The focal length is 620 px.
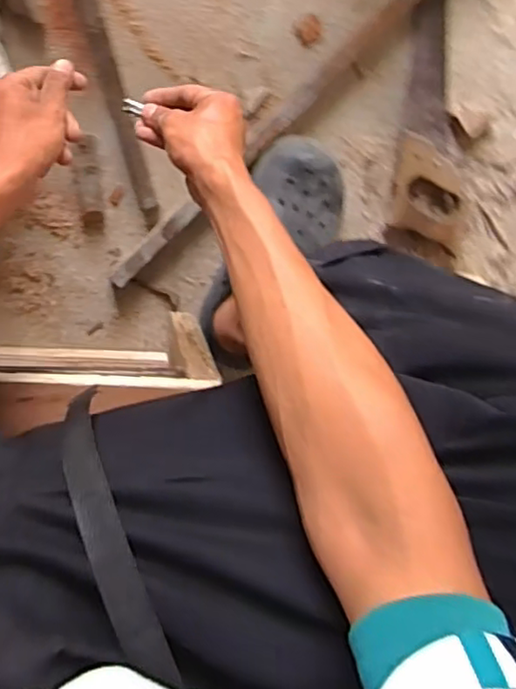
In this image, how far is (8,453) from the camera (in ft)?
1.43

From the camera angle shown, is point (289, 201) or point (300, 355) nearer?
point (300, 355)

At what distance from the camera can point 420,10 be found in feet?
2.31

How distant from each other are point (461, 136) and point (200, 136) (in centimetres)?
43.2

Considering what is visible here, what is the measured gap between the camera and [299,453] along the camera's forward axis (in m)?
0.38

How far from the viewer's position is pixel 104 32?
61.3 centimetres

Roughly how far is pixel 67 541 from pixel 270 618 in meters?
0.12

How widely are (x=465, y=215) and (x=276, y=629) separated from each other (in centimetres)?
56.6

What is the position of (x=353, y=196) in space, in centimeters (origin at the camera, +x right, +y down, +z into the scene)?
(11.5, -18.7, 76.6)

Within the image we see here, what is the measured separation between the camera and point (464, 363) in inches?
17.53

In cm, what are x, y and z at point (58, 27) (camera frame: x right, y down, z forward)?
(-22.2, -35.5, 61.3)

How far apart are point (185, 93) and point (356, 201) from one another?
1.055ft

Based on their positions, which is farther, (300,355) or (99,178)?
(99,178)

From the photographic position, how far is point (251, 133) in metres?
0.70

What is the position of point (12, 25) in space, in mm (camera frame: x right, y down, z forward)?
(-272, -353, 598)

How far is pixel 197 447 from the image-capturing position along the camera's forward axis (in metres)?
0.44

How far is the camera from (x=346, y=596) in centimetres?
34.9

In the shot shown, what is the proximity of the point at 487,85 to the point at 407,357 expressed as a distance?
466mm

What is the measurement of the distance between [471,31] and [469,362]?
1.593 feet

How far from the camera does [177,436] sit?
447 mm
